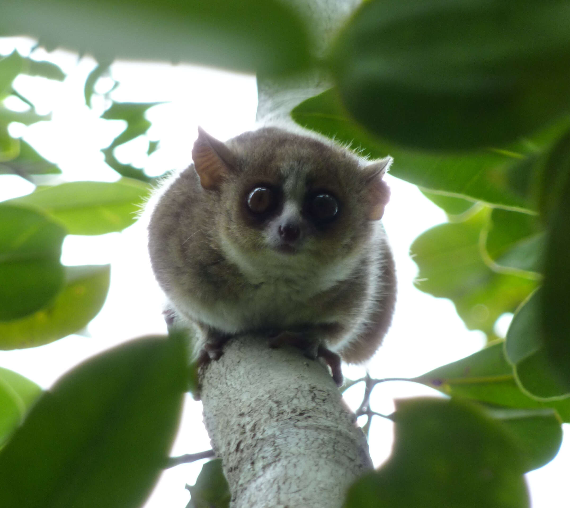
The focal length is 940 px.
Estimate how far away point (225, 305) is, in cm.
41.2
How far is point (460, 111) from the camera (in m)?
0.17
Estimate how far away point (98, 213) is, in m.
0.36
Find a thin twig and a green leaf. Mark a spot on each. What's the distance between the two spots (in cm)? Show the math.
Thin twig: pixel (188, 458), depth ≈ 28.9 cm
Green leaf: pixel (90, 204), depth ≈ 35.2 cm
Offset across the image ≈ 9.3 cm
Depth offset = 35.2 - 28.9 = 6.3 cm
Total distance = sqrt(offset across the image^2 + depth offset^2) = sqrt(9.3^2 + 6.3^2) = 11.2 cm
